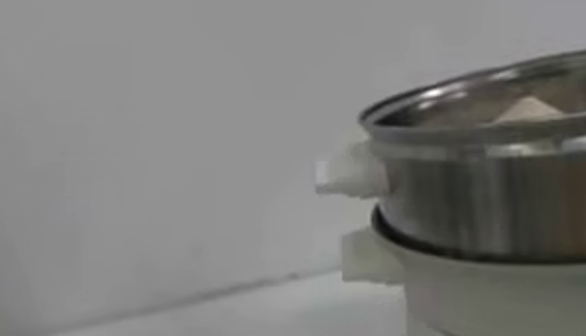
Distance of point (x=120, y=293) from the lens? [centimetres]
78.8

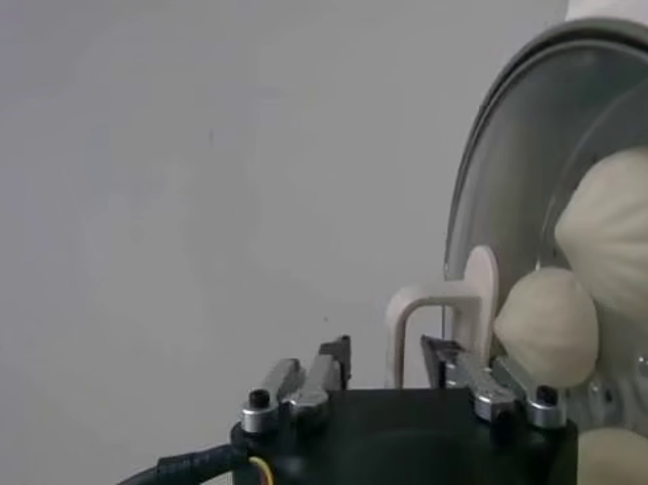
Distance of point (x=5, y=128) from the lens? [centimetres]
52.3

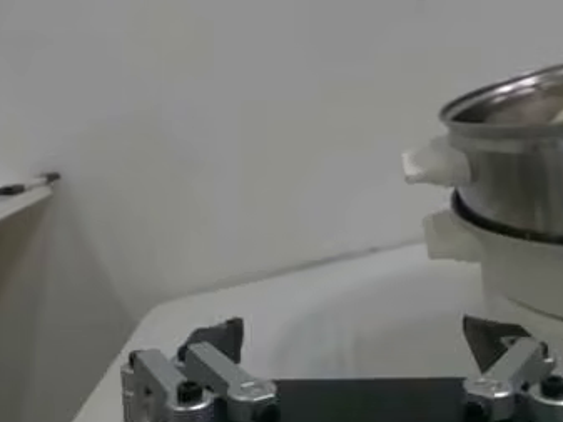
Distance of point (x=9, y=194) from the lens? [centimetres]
74.0

